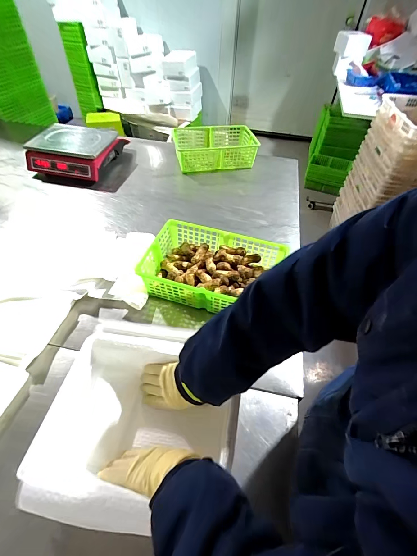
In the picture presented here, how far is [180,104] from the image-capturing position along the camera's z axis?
218.5 cm

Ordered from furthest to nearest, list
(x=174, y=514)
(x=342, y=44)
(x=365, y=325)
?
1. (x=342, y=44)
2. (x=174, y=514)
3. (x=365, y=325)

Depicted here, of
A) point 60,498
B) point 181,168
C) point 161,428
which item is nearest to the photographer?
point 60,498

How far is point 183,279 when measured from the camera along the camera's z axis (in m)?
0.707

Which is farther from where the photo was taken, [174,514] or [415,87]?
[415,87]

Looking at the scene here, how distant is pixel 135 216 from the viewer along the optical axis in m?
0.932

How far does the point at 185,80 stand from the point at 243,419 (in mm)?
2252

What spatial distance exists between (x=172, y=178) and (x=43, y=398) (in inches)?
32.67

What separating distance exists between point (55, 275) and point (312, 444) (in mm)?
706

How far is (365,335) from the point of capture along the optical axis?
233 mm

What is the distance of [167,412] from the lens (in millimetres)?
520

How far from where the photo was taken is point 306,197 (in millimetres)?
2099

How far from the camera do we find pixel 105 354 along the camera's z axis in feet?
1.712

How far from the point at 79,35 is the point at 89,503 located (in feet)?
8.497

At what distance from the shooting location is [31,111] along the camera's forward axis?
133.8cm

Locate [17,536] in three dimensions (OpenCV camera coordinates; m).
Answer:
(-0.307, 0.416, 0.442)

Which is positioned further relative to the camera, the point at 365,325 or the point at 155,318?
the point at 155,318

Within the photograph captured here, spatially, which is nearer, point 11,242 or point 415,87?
point 11,242

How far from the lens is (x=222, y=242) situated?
0.750 meters

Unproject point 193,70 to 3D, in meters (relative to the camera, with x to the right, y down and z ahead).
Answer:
(-0.107, -1.462, 1.935)

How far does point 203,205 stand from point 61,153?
545 mm

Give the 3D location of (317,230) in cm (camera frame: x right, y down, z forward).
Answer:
(81.2, -35.8, 204.5)

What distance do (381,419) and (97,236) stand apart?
0.840 m
